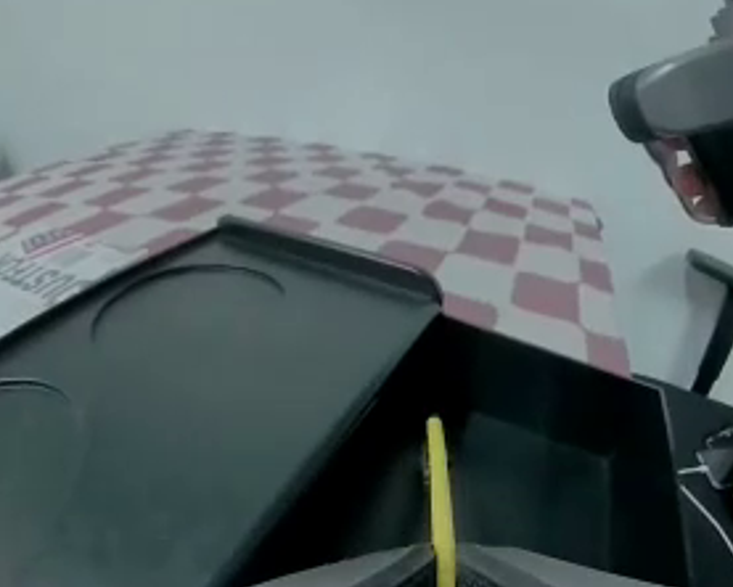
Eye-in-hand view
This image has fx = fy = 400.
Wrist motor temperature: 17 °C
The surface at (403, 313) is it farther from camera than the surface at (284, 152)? No
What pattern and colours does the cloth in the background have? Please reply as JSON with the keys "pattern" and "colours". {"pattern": "checkered", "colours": ["red", "white"]}
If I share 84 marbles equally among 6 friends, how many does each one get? Each friend gets 14 marbles.
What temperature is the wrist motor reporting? 17 °C
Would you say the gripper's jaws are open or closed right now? The jaws look closed, or nearly so, as they come together at the bottom of the view.
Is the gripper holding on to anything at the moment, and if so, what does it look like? It seems to have a thin, upright yellow object at its tip, though I can't tell for sure what that is or whether it's firmly held.
